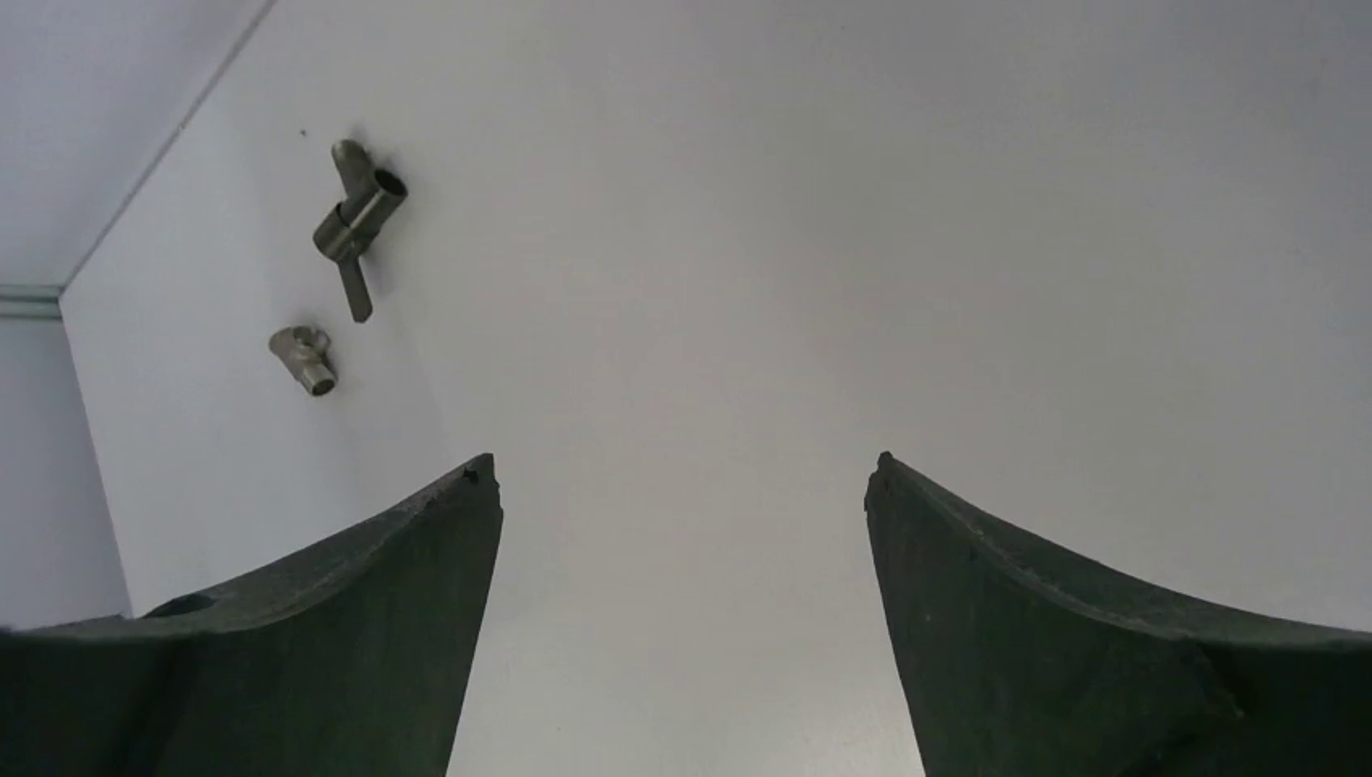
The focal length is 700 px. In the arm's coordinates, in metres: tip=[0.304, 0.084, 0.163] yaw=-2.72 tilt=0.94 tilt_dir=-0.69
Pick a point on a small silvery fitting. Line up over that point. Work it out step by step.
Small silvery fitting: at (298, 343)
Going straight down, the gripper lands at: (889, 403)
Gap right in the image ≈ -0.394 m
Gap up in the image ≈ 0.022 m
Image right, in the arm's axes = (cos(yaw), sin(yaw)) = (cos(-2.72), sin(-2.72)) = (-0.912, -0.409)
Image up, in the arm's axes = (-sin(yaw), cos(yaw)) = (0.409, -0.912)
Move = gap right × image right + gap up × image up = -0.394 × (-0.912, -0.409) + 0.022 × (0.409, -0.912) = (0.368, 0.141) m
Goal = tip + move = (0.304, 0.084) + (0.368, 0.141) = (0.672, 0.225) m
Length of the move = √(0.368² + 0.141²) = 0.394 m
Lined up before moving (within 0.02 m)? 0.394 ≥ 0.02, so no
